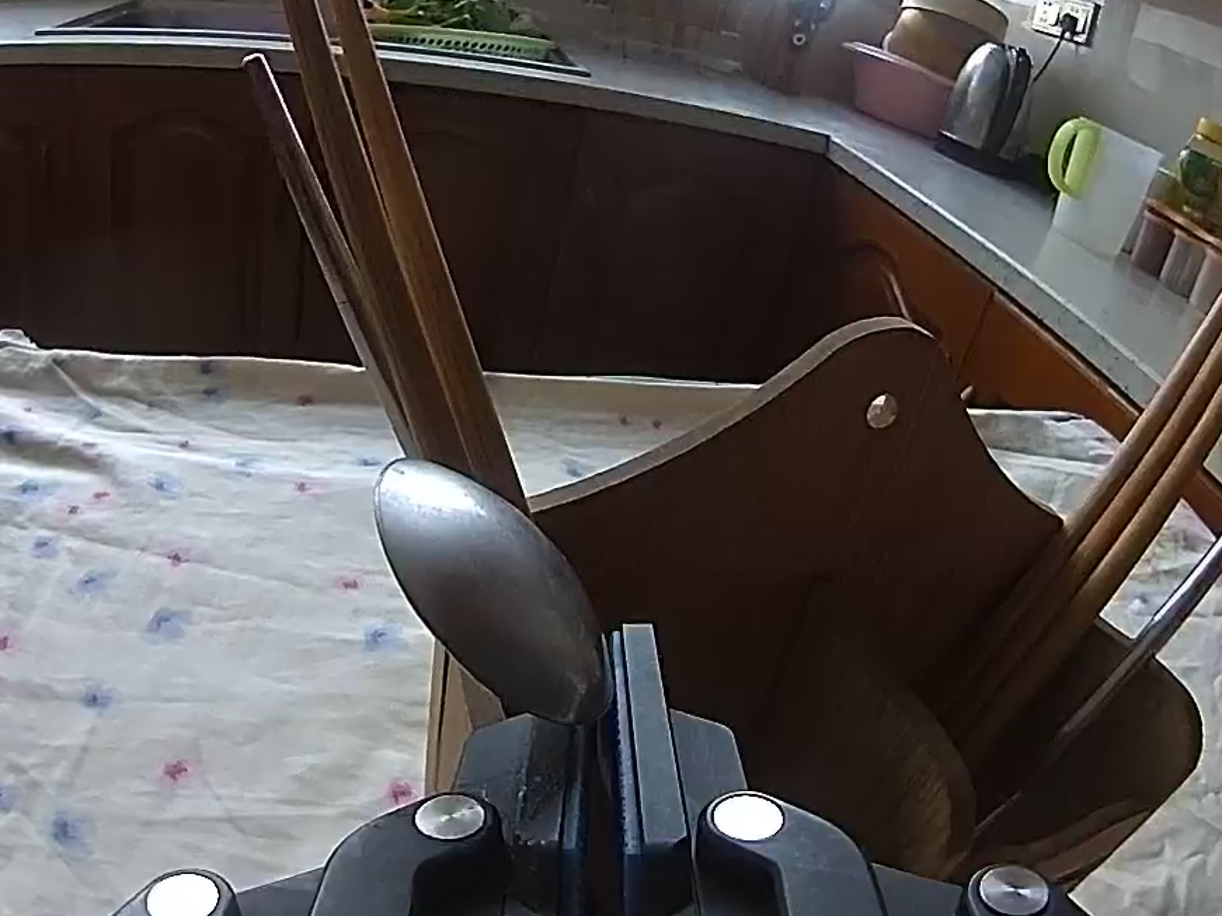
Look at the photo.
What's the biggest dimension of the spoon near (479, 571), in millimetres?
39 millimetres.

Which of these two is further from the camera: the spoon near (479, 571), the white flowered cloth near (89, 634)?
The white flowered cloth.

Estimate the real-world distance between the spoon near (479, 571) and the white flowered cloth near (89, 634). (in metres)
0.24 metres.

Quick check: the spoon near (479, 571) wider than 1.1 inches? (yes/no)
No.

